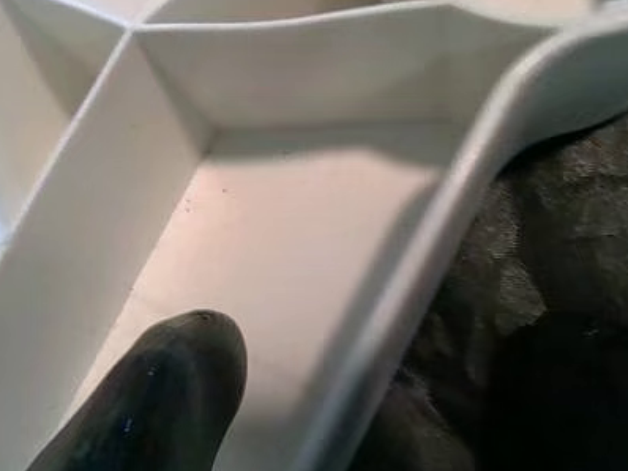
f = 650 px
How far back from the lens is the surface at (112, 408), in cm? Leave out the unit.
6.8
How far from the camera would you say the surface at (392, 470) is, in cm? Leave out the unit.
10.1
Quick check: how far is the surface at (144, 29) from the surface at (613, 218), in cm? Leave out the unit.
9.0
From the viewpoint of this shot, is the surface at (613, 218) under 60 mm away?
No
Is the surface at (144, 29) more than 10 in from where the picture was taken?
No
